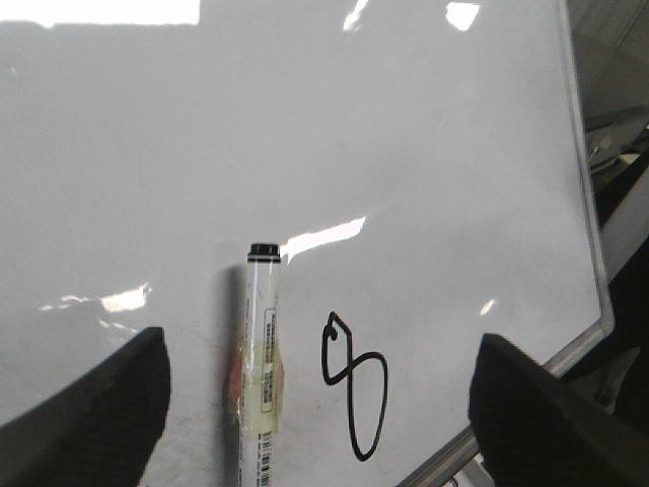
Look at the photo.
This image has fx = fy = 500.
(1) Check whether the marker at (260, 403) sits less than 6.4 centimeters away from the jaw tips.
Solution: No
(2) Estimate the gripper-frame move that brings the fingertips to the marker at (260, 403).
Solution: Left: 2.5 centimeters, then down: 7.0 centimeters, then forward: 7.1 centimeters
